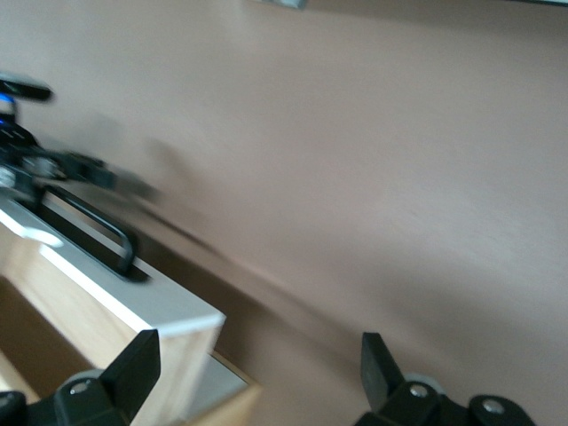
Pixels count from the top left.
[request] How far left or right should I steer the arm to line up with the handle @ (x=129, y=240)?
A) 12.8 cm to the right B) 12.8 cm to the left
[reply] B)
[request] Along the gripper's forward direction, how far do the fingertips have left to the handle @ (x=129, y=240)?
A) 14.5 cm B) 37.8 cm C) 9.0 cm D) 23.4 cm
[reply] A)
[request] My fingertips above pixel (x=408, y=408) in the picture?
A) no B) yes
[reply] B)
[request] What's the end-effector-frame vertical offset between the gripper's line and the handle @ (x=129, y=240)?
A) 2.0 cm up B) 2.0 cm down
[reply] A)
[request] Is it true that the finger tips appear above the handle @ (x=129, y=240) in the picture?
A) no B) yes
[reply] A)
